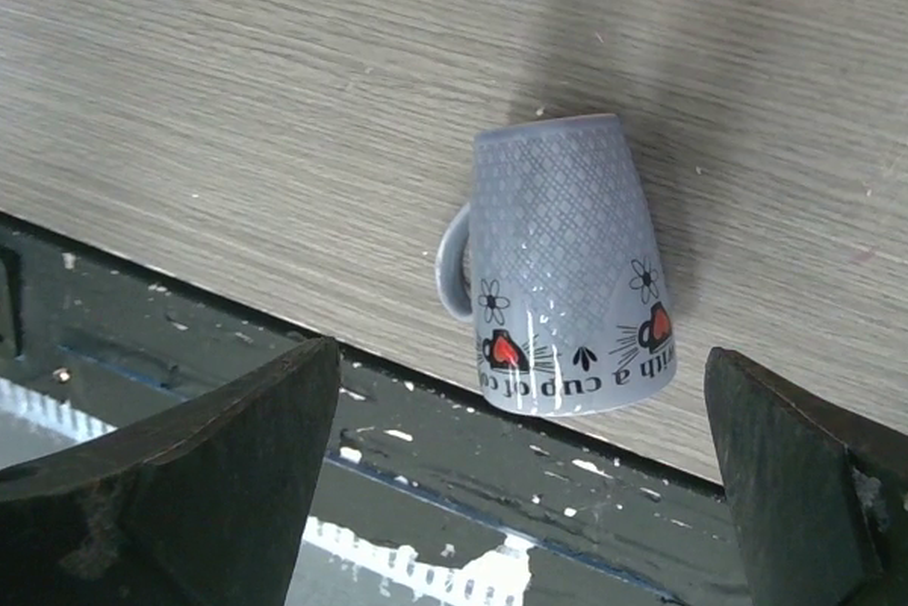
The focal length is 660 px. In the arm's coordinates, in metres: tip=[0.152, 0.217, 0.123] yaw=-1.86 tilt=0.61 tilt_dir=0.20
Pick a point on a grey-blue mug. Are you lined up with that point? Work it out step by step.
Grey-blue mug: at (560, 299)
Where the gripper would land if lowered vertically: (572, 289)
Error right in the picture ≈ -0.003 m
Error up in the picture ≈ -0.003 m
Picture right, in the arm's axes = (cos(yaw), sin(yaw)) = (cos(-1.86), sin(-1.86)) = (-0.285, -0.958)
Picture up, in the arm's axes = (-sin(yaw), cos(yaw)) = (0.958, -0.285)
Move = error right × picture right + error up × picture up = -0.003 × (-0.285, -0.958) + (-0.003) × (0.958, -0.285) = (-0.002, 0.004) m
New position = tip + move = (0.152, 0.217) + (-0.002, 0.004) = (0.150, 0.221) m
Distance to move = √((-0.002)² + 0.004²) = 0.004 m
Lined up (within 0.02 m)? 0.004 < 0.02, so yes
